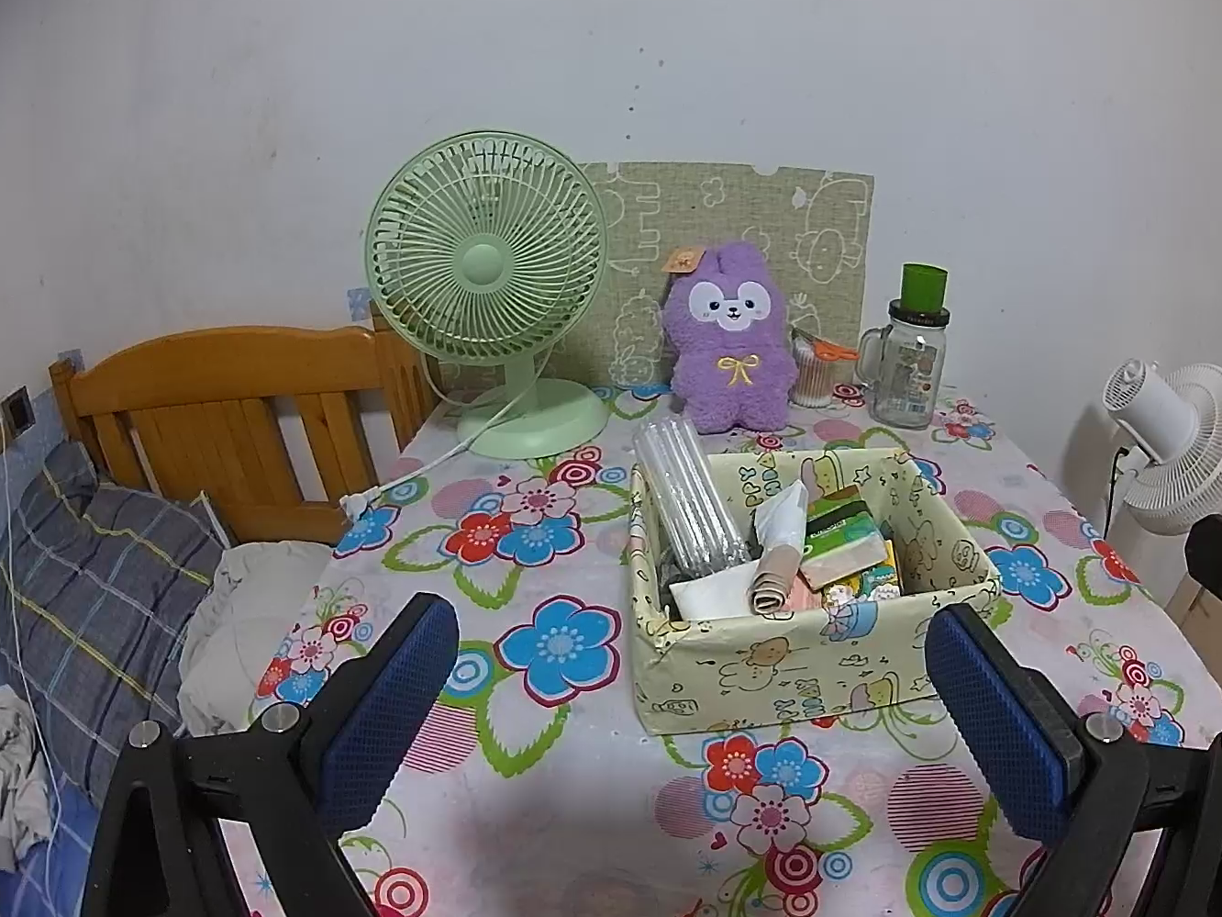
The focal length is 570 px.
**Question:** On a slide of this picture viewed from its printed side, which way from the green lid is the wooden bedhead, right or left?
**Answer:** left

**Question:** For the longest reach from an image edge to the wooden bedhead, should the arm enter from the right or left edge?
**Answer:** right

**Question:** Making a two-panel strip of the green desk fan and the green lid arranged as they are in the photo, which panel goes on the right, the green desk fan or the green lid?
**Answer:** the green lid

